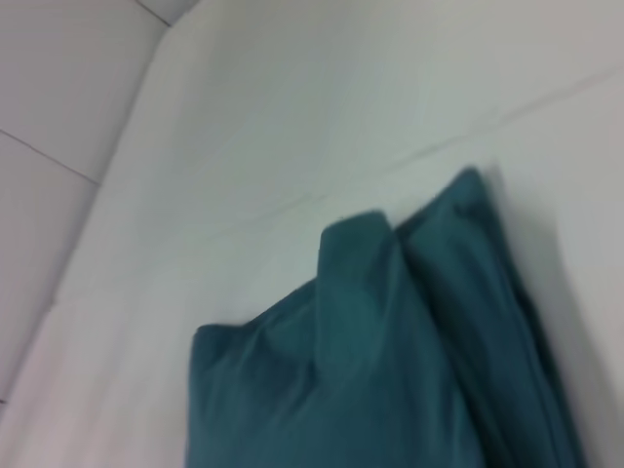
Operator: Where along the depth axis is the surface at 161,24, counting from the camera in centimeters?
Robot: 121.7 cm
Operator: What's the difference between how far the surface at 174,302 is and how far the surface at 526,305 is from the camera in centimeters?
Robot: 30.6 cm
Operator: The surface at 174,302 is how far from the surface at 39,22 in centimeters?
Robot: 68.0 cm
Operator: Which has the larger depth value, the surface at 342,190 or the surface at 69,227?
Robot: The surface at 69,227
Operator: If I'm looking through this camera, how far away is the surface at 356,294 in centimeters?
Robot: 37.3 cm
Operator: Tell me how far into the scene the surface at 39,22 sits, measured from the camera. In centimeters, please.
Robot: 103.2 cm
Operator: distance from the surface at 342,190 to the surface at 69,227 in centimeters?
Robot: 65.2 cm
